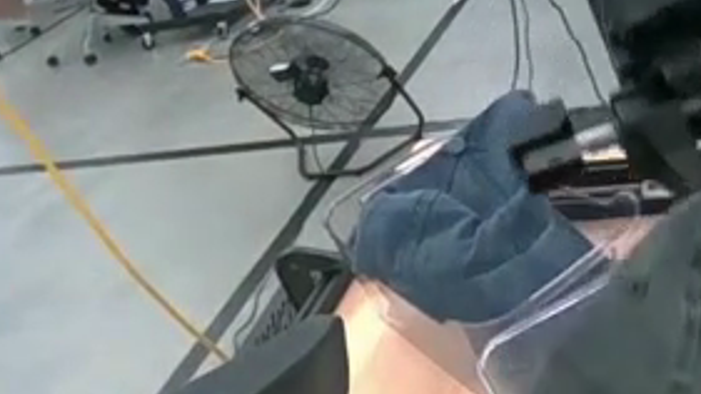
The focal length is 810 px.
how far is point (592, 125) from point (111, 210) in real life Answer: about 3.16m
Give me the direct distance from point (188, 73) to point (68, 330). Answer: about 2.03m
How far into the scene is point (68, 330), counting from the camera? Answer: about 2.73m
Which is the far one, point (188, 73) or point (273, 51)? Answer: point (188, 73)
